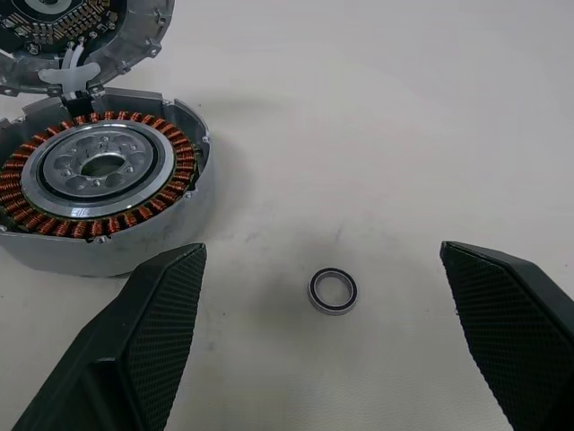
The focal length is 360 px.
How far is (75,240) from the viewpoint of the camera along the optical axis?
0.121m

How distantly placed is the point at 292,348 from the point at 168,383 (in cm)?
6.5

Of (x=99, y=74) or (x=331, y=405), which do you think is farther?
(x=99, y=74)

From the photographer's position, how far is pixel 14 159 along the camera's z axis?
0.489 feet

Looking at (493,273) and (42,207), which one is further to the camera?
(42,207)

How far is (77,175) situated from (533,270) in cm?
15.6

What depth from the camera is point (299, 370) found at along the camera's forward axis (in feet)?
0.410

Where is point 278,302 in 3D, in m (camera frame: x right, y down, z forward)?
(-0.002, 0.035, 0.142)

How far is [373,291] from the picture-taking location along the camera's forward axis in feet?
0.481

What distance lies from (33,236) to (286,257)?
9.4cm

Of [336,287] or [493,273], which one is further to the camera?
[336,287]

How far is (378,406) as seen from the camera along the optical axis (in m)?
0.117

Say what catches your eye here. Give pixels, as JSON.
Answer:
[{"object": "small loose ring", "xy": [334, 292]}]

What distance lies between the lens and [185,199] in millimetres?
136

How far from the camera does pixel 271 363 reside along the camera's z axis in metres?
0.126

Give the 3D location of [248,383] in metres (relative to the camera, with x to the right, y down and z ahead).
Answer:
(-0.012, 0.057, 0.120)

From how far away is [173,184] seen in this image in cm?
14.8
